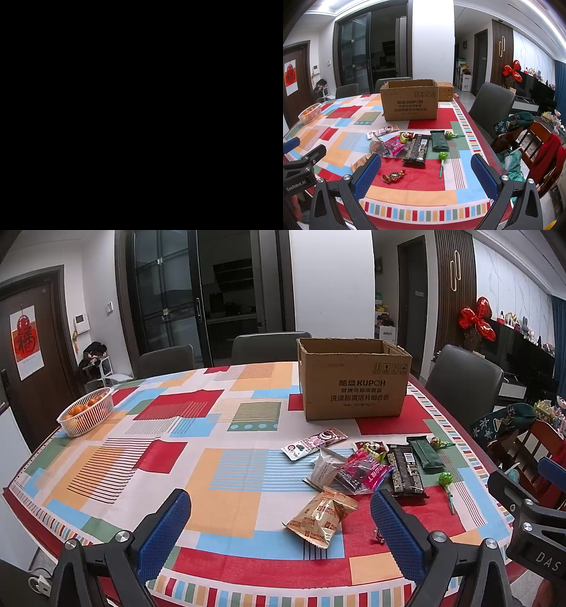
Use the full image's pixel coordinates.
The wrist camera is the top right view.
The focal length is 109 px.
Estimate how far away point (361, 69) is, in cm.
150.5
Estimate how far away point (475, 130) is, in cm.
40.8
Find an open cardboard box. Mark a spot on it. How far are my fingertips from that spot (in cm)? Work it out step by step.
Where the fingertips would meet: at (427, 152), depth ~ 12.9 cm
Open cardboard box: at (409, 103), depth ~ 42.5 cm
Forward = object depth - fingertip depth = 42.5 - 12.9 = 29.6 cm
Right of the fingertips ~ -6.6 cm
Down from the fingertips ~ -11.2 cm
Straight-line distance = sqrt(forward**2 + right**2 + down**2) = sqrt(29.6**2 + (-6.6)**2 + (-11.2)**2) = 32.3 cm
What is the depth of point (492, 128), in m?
0.702
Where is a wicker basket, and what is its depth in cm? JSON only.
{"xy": [445, 91], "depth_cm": 64.6}
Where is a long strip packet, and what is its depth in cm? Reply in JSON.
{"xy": [383, 131], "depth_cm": 38.7}
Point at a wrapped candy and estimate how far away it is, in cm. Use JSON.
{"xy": [394, 176], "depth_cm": 22.6}
